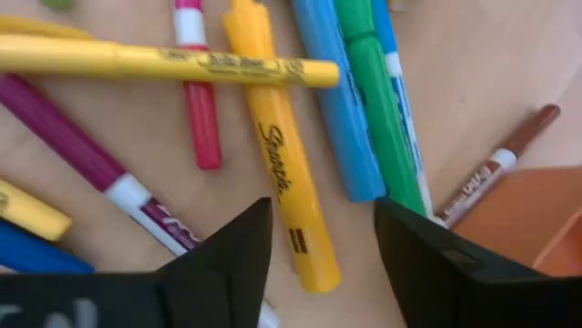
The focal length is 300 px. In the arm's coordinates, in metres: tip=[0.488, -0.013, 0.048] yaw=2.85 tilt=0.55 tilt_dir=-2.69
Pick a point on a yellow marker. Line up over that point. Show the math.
Yellow marker: at (277, 173)
Going straight down, the gripper lands at: (301, 208)
Error right in the image ≈ -0.010 m
Error up in the image ≈ 0.015 m
Image right, in the arm's axes = (cos(yaw), sin(yaw)) = (cos(2.85), sin(2.85)) = (-0.958, 0.287)
Image up, in the arm's axes = (-sin(yaw), cos(yaw)) = (-0.287, -0.958)
Move = error right · image right + error up · image up = -0.010 · (-0.958, 0.287) + 0.015 · (-0.287, -0.958) = (0.005, -0.017) m
Goal = tip + move = (0.488, -0.013) + (0.005, -0.017) = (0.493, -0.030) m
Distance to move = √(0.005² + (-0.017)²) = 0.018 m
Already lined up (within 0.02 m)? 0.018 < 0.02, so yes
